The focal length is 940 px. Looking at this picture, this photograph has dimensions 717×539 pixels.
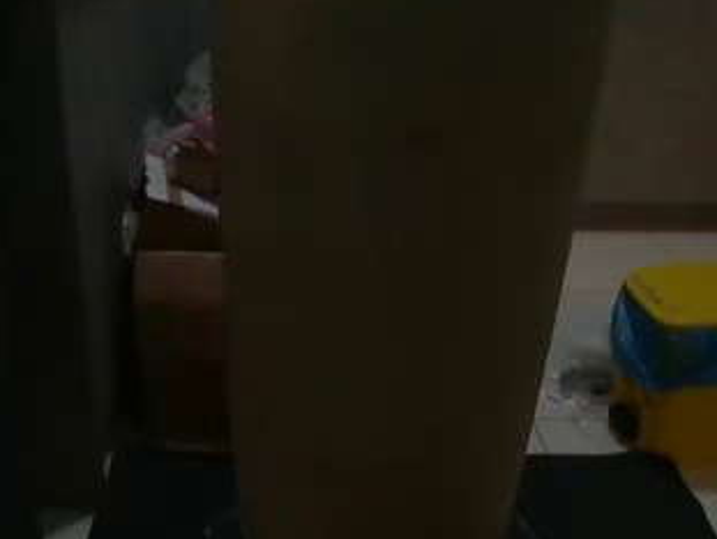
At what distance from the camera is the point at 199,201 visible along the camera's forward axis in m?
1.221

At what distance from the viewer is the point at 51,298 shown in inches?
37.62

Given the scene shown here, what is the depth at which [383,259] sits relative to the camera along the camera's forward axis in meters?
0.062

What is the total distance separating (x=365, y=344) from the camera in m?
0.064

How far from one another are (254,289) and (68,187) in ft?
2.973

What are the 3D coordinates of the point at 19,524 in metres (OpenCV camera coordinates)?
(-0.316, 0.237, 0.842)

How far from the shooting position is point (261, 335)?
2.66 inches

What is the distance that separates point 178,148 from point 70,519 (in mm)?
494

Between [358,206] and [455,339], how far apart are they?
1.1cm

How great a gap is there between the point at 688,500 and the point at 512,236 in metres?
1.241

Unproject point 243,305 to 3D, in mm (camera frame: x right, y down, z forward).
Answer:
(-8, 3, 68)

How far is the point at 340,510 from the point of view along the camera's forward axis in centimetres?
7.1

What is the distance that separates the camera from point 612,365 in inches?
60.09

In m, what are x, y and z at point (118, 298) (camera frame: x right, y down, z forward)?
(-0.306, 0.037, 1.180)

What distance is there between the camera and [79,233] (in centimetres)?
96.3

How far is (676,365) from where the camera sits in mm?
1228

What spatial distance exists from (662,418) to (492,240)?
127.5 centimetres
